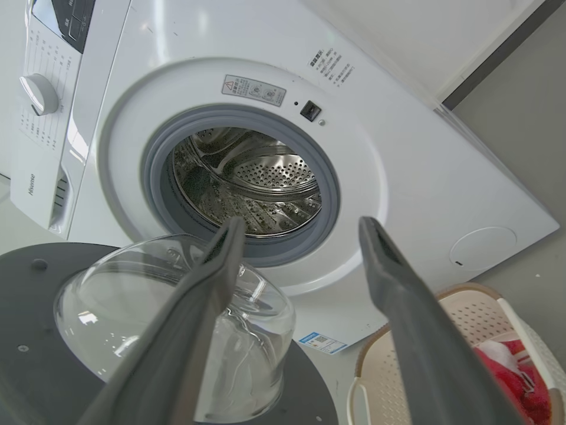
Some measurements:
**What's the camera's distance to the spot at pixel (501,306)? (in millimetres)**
369

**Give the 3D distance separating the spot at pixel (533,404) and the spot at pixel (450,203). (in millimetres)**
290

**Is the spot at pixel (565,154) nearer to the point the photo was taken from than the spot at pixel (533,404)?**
No.

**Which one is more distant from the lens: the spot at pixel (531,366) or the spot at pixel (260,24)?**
spot at pixel (531,366)

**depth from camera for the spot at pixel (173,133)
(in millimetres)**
444

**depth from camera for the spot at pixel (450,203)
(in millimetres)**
449

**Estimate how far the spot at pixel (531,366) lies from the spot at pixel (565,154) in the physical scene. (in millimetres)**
417

